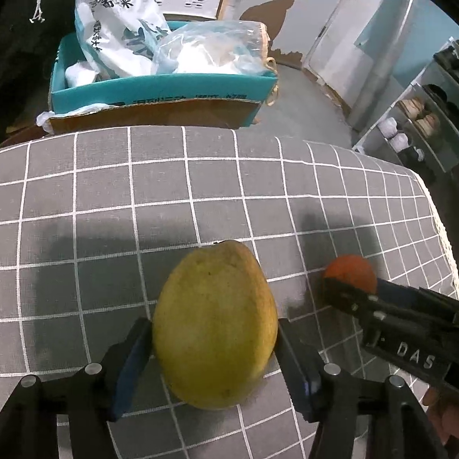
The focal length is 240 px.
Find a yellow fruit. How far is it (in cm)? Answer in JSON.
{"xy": [215, 312], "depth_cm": 8.7}
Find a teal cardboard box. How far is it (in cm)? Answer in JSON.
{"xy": [177, 86], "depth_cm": 25.7}
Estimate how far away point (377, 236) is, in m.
0.21
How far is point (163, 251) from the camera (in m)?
0.15
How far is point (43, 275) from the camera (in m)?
0.12
